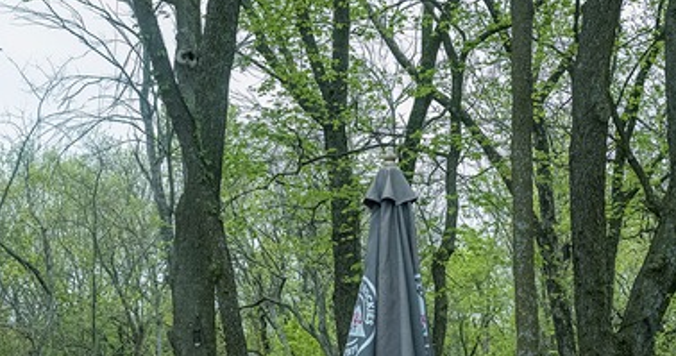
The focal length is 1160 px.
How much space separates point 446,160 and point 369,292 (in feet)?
42.0

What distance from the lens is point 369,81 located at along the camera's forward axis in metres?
18.6

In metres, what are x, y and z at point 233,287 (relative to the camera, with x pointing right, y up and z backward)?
(-1.39, -1.46, -15.60)

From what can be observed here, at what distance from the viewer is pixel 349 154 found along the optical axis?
645 inches

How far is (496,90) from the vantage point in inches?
714

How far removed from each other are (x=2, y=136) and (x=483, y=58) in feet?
47.5

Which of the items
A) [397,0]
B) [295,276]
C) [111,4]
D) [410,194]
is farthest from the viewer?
[295,276]

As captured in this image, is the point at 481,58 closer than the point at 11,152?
Yes

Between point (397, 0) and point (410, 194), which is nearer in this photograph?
point (410, 194)

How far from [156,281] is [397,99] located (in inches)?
437

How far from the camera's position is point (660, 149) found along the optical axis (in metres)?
17.4

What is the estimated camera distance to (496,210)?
18.0 m

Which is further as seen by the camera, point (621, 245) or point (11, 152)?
point (11, 152)

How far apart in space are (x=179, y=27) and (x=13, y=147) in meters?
16.9

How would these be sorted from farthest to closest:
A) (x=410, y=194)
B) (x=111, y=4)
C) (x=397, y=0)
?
(x=111, y=4) → (x=397, y=0) → (x=410, y=194)

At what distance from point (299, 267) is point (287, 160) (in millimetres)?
8653

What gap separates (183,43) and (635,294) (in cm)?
509

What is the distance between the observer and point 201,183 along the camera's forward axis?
11092 mm

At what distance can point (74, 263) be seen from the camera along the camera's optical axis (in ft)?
98.4

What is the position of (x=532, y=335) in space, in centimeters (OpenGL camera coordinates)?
(177, -144, -1051)

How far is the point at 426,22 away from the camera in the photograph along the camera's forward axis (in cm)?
1718

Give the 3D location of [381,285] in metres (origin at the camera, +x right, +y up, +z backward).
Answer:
(0.23, -0.57, -6.17)

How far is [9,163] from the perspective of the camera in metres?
30.4
